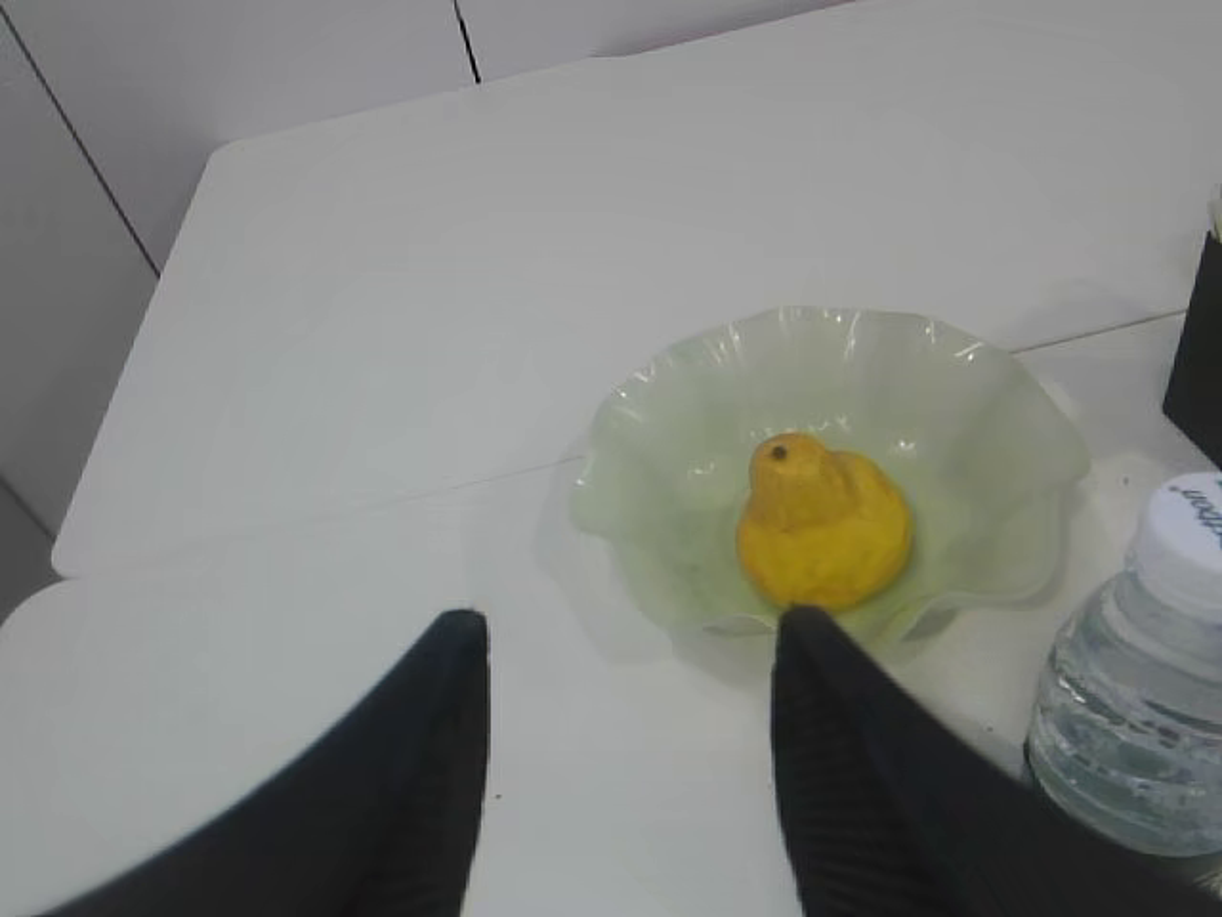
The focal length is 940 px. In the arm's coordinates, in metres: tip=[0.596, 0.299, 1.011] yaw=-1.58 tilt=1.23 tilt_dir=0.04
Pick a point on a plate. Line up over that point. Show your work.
Plate: at (631, 430)
Spot straight below the gripper: below the picture
Gap right in the picture ~ -0.023 m
Gap up in the picture ~ 0.285 m
Picture right, in the arm's axes = (cos(yaw), sin(yaw)) = (cos(-1.58), sin(-1.58)) = (-0.009, -1.000)
Picture up, in the arm's axes = (-sin(yaw), cos(yaw)) = (1.000, -0.009)
Move = gap right * picture right + gap up * picture up = -0.023 * (-0.009, -1.000) + 0.285 * (1.000, -0.009) = (0.285, 0.020) m
Target = tip + move = (0.596, 0.299) + (0.285, 0.020) = (0.881, 0.319) m
Length of the move = sqrt(0.285**2 + 0.020**2) = 0.286 m
Already lined up (within 0.02 m)? 0.286 >= 0.02, so no
